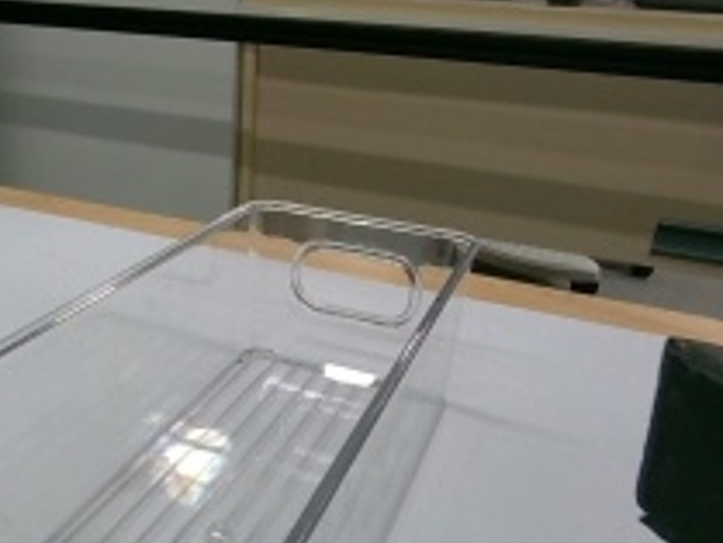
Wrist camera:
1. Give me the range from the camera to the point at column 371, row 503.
0.20 m
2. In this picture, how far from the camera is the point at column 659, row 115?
1.35 m
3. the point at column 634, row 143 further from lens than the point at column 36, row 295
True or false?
true
